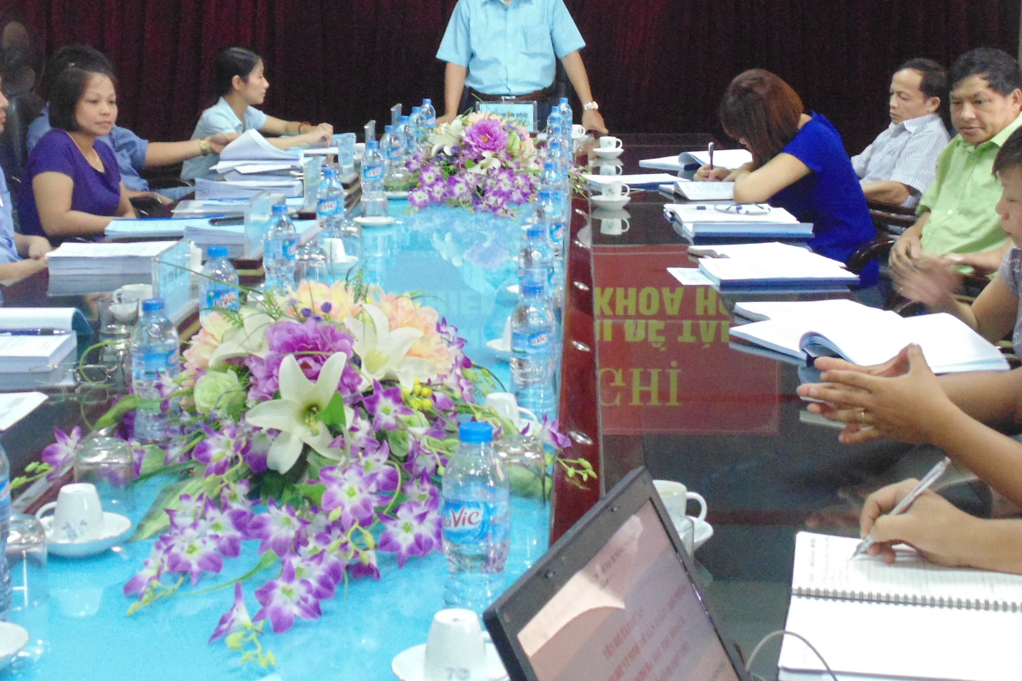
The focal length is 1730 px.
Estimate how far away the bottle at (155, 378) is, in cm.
238.1
